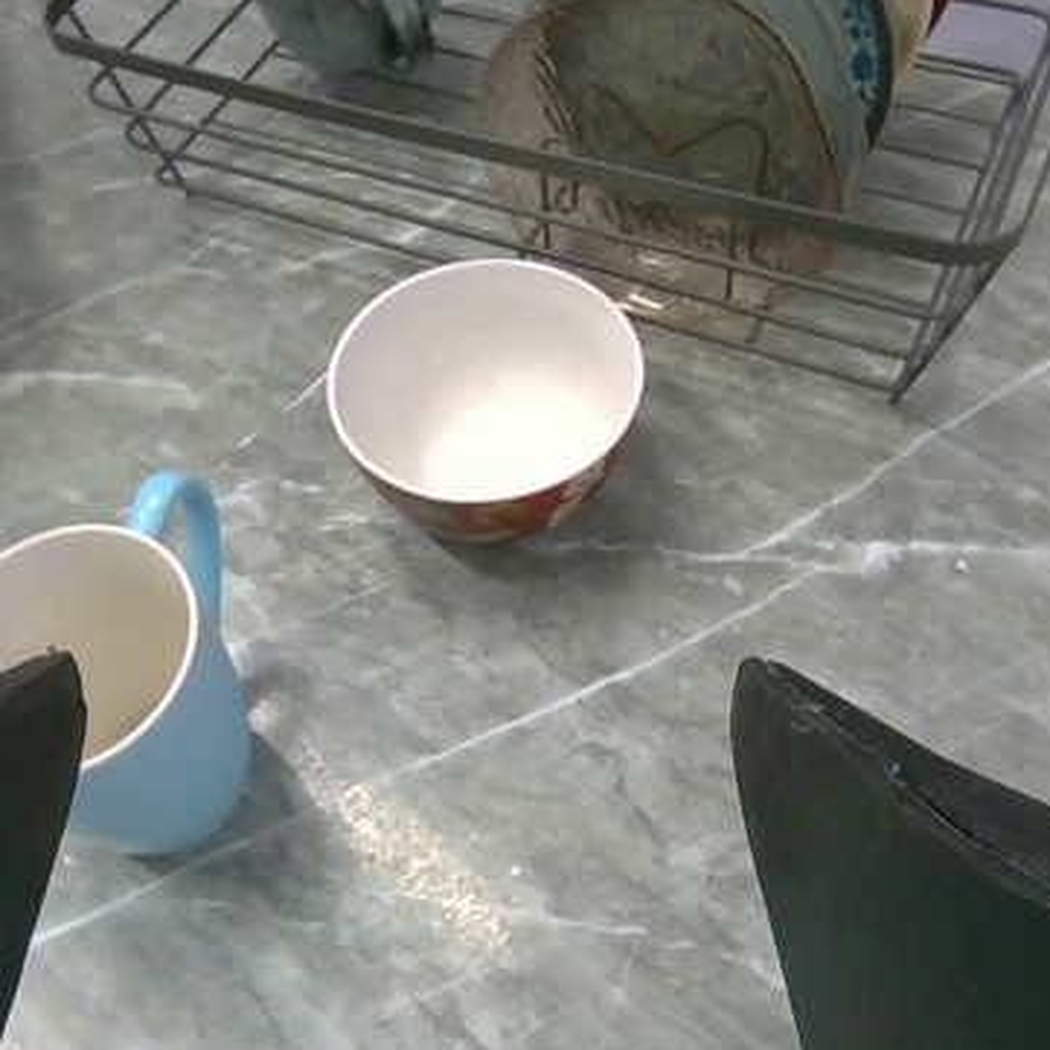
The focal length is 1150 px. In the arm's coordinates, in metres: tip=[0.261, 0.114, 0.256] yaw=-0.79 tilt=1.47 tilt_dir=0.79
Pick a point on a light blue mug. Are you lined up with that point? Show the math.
Light blue mug: pixel (106, 594)
Going straight down, the gripper lands at: (519, 1046)
Gap right in the image: about -0.124 m
Gap up in the image: about 0.122 m
Image right, in the arm's axes = (cos(yaw), sin(yaw)) = (cos(-0.79), sin(-0.79)) = (0.704, -0.710)
Image up, in the arm's axes = (-sin(yaw), cos(yaw)) = (0.710, 0.704)
Move = gap right * image right + gap up * image up = -0.124 * (0.704, -0.710) + 0.122 * (0.710, 0.704) = (-0.001, 0.174) m
New position = tip + move = (0.261, 0.114) + (-0.001, 0.174) = (0.260, 0.288) m
Distance to move = sqrt((-0.001)^2 + 0.174^2) = 0.174 m
Lined up (within 0.02 m)? 0.174 >= 0.02, so no
